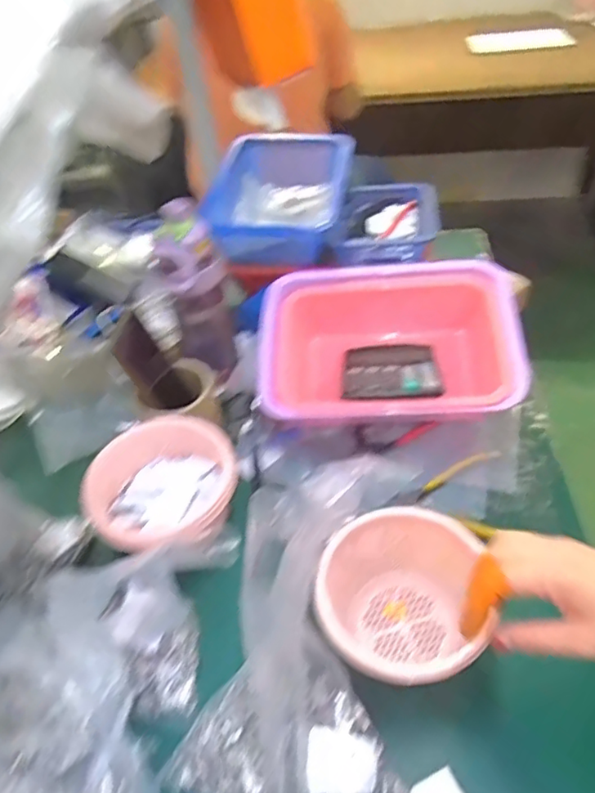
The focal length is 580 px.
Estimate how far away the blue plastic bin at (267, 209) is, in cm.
90.0
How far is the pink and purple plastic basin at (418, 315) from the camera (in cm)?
73.2
